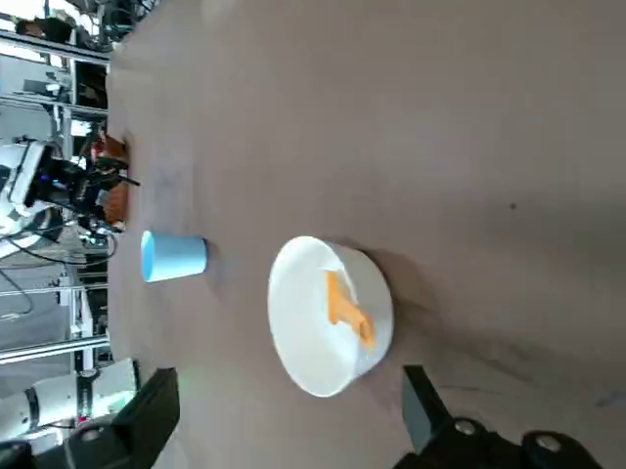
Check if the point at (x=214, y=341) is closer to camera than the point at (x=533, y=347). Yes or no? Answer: no
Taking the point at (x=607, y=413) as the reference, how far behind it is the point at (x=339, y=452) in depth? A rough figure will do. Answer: 16cm
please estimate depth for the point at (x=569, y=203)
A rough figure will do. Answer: 18cm
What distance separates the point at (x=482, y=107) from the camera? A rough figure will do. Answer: 22cm
